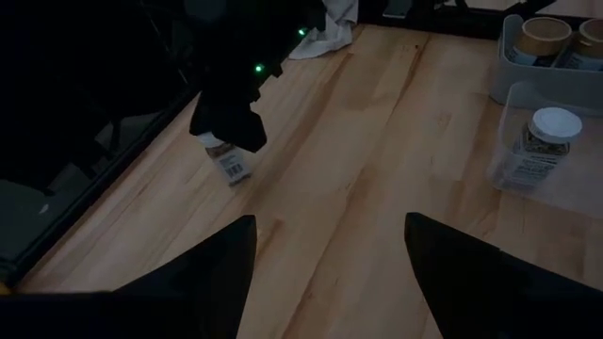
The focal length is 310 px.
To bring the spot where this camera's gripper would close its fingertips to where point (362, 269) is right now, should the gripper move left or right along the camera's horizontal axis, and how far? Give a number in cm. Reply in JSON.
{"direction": "right", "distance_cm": 6.4}

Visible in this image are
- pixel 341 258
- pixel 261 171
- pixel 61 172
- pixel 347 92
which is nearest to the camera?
pixel 341 258

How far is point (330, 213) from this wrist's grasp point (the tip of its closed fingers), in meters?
0.328

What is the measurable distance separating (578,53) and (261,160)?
1.569ft

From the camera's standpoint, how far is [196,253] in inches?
2.87

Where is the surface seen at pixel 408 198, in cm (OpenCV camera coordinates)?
(14.8, 3.6, 43.0)

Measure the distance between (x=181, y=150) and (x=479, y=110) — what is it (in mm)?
518

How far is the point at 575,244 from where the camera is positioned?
36.3cm

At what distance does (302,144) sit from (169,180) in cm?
23.4

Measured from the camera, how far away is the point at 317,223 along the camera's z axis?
0.429 meters

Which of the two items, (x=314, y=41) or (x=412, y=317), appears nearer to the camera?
(x=412, y=317)

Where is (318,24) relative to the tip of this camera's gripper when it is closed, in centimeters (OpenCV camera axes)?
(0.7, -18.4, 22.7)

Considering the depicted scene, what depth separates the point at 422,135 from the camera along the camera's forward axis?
1.609 feet

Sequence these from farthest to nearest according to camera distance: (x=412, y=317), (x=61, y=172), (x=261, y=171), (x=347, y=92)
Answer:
(x=61, y=172) → (x=347, y=92) → (x=261, y=171) → (x=412, y=317)

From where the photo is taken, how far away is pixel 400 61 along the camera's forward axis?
23.61 inches

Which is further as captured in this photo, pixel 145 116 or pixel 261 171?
pixel 145 116

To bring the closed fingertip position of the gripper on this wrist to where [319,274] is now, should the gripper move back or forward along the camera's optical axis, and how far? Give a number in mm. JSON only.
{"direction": "forward", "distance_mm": 278}

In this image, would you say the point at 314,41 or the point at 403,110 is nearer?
the point at 403,110

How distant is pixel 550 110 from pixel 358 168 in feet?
0.799

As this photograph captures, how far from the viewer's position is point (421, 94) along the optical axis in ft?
1.776

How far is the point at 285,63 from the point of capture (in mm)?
651

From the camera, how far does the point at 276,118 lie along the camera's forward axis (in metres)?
0.560

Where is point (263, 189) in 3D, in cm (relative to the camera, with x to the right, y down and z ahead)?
(-6.3, 2.7, 47.5)

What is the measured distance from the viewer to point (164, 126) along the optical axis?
59.3cm

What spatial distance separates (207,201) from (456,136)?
40.5 centimetres

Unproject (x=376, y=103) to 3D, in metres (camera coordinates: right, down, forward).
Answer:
(0.130, -0.124, 0.545)

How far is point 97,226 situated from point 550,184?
67.2cm
